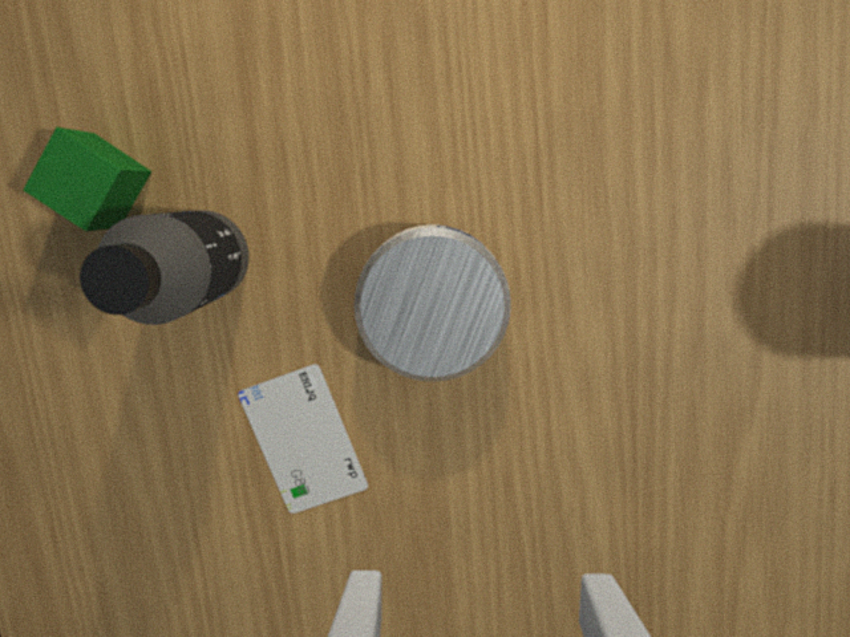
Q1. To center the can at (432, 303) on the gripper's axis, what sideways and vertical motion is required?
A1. That's 0.5 cm left and 0.1 cm up.

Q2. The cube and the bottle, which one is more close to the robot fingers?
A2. The bottle is closer.

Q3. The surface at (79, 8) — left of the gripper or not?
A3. Yes

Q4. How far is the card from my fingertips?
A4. Roughly 30.7 cm.

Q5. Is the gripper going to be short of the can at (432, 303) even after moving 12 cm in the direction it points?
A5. Yes

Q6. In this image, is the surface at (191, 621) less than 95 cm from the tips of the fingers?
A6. Yes

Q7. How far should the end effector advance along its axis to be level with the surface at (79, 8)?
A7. 29.1 cm from the fingertips.

